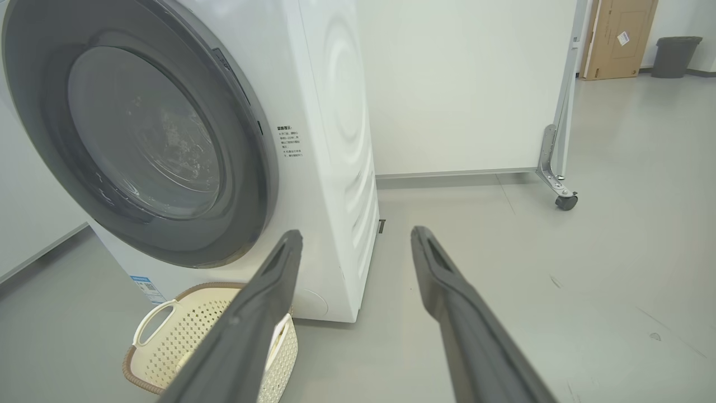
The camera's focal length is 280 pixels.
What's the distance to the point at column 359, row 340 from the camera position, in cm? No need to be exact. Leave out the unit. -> 61
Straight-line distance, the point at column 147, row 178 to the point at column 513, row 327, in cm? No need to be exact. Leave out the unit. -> 81
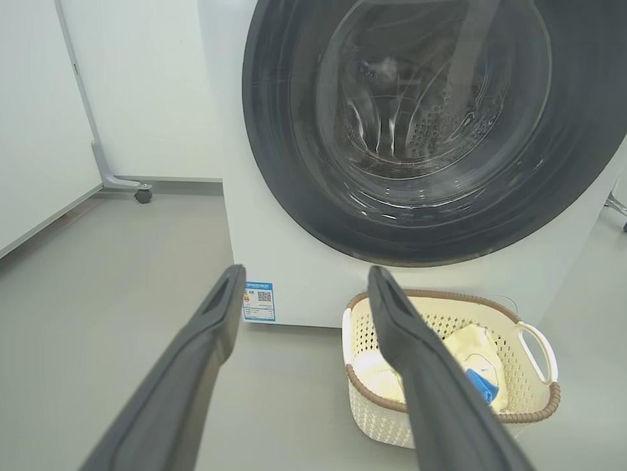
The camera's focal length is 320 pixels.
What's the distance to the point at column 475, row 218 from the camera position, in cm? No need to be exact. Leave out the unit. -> 47
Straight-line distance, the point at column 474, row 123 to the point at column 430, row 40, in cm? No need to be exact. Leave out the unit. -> 13
